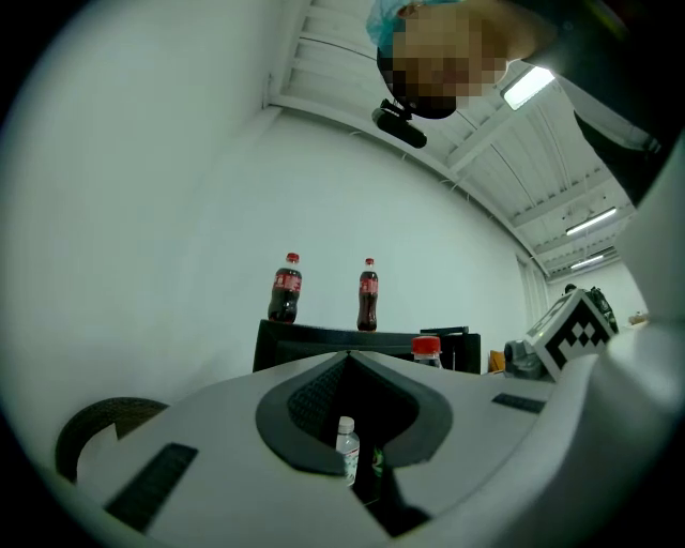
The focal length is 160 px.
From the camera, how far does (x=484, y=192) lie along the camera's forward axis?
174.5 centimetres

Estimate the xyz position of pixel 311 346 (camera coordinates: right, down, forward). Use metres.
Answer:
(-0.039, 0.086, 0.176)

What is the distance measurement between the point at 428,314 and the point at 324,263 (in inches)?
29.86

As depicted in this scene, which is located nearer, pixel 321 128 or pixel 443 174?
pixel 321 128

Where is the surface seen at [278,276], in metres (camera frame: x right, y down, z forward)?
(-0.142, 0.011, 0.331)

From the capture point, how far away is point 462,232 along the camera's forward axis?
147.8 centimetres

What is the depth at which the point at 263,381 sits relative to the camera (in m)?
0.07

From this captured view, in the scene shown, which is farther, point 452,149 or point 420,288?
point 452,149

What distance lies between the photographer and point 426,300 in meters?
1.03

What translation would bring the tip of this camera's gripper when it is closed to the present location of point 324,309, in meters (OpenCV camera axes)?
(-0.108, 0.134, 0.666)

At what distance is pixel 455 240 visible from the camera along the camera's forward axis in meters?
1.38

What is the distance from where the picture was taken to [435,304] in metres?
1.04

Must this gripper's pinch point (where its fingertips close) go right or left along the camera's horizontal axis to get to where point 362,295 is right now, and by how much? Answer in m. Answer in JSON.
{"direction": "right", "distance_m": 0.045}

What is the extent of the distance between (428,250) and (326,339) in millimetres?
1220

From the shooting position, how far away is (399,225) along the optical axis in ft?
3.73

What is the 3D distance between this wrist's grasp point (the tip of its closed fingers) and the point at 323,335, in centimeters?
8.6

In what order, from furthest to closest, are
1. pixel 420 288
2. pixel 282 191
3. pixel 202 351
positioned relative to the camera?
pixel 420 288
pixel 282 191
pixel 202 351

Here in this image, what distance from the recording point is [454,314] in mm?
1093

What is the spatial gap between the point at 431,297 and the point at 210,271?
4.317 ft

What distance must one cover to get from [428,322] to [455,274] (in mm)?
555

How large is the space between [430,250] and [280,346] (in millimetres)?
1290

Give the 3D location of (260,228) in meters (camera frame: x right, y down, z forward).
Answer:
(-0.438, -0.223, 0.768)

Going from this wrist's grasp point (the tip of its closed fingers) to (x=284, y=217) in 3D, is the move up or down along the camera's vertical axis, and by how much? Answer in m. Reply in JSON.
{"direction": "up", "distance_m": 0.349}

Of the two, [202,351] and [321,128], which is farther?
[321,128]

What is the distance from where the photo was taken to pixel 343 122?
1.17 m

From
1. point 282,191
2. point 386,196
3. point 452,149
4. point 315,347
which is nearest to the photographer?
point 315,347

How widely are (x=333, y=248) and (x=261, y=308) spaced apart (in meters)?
0.48
